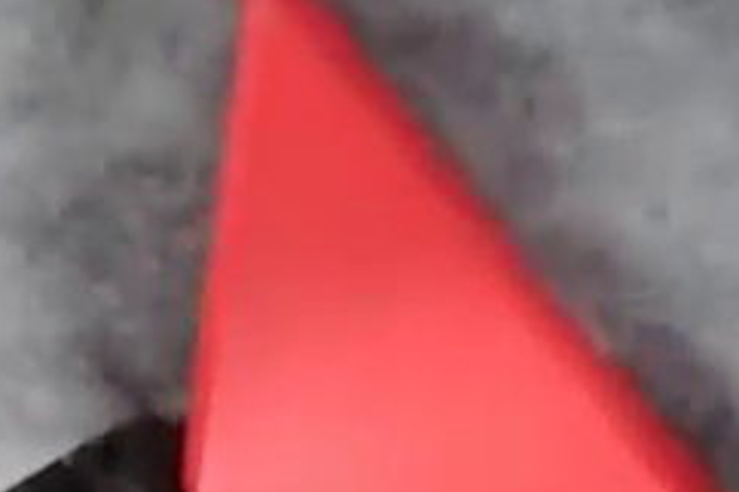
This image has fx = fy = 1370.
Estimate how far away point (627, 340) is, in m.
0.110
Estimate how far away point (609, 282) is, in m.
0.106
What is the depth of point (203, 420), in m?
0.111
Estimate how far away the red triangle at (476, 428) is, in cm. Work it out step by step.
Physical size ≈ 4.3 cm
Endpoints: (192, 394), (695, 455)
Size in pixels = √((695 − 192)² + (455 − 394)²) = 507 px
Depth = focal length × physical size ÷ size in pixels = 1370 × 4.3 ÷ 507 = 11.6 cm
